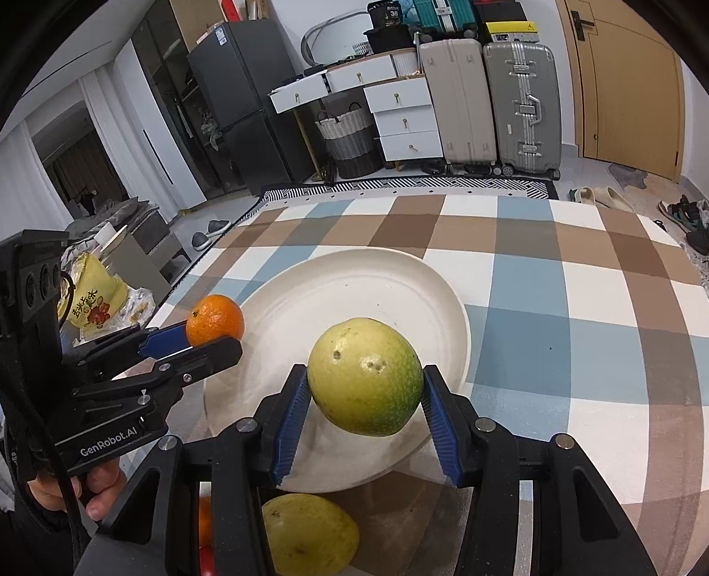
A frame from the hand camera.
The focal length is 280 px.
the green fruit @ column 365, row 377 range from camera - 9.6 centimetres
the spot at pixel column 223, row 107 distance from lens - 166.2 centimetres
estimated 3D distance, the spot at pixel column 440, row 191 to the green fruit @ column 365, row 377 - 138.4 centimetres
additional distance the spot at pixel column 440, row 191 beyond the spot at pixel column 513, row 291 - 111.3 centimetres
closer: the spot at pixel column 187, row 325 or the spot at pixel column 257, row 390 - The spot at pixel column 187, row 325
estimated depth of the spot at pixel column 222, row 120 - 176.5 centimetres
